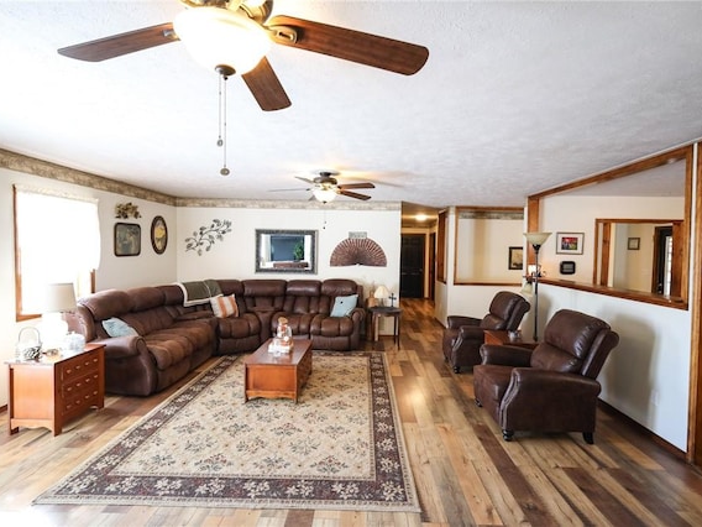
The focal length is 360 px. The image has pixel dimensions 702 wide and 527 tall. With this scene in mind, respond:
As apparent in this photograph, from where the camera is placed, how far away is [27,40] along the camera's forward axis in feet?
4.95

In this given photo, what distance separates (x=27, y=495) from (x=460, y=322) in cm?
459

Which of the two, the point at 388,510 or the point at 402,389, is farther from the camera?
the point at 402,389

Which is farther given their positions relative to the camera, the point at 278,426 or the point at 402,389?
the point at 402,389

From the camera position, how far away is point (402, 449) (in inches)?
106

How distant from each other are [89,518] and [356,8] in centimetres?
284

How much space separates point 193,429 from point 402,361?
2.77 metres

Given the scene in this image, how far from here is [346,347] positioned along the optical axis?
520 cm

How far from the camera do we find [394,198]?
19.0ft

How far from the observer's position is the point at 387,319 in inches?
252

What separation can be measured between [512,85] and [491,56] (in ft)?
1.16

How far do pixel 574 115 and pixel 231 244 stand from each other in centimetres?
535

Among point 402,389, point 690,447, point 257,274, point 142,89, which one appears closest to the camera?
point 142,89

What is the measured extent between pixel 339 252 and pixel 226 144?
351 centimetres

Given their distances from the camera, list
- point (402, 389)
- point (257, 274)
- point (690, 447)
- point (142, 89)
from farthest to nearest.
1. point (257, 274)
2. point (402, 389)
3. point (690, 447)
4. point (142, 89)

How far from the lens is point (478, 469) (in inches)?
97.7

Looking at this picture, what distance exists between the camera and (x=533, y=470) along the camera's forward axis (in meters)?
2.49

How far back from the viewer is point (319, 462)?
99.2 inches

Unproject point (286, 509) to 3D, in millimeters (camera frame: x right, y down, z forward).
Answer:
(-380, 1429, 2067)

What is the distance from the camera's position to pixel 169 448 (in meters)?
2.64

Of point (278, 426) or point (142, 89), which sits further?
point (278, 426)

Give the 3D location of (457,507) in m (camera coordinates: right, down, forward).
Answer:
(0.63, 1.44, 2.11)

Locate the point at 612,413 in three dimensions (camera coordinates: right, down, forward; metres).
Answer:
(2.48, 1.43, 3.43)
